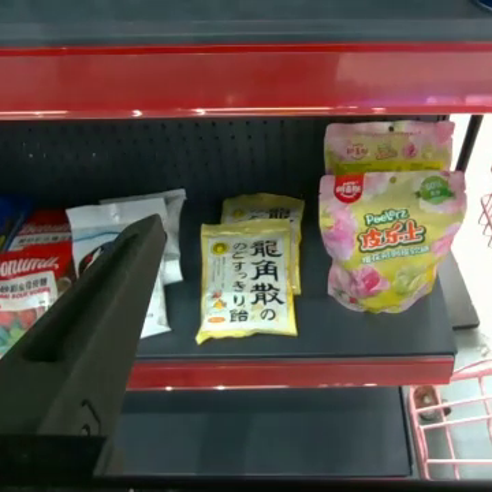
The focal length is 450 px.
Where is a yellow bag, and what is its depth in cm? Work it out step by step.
Location: (248, 301)
Edges: (202, 283), (288, 278)
Apparent span = √((288 - 202)² + (283 - 278)²) = 86 px
Actual span ≈ 11.8 cm
Depth = focal length × actual span / apparent span = 450 × 11.8 / 86 = 61.7 cm
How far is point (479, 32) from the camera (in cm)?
25.4
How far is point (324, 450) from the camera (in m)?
0.867
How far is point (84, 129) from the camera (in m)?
0.647
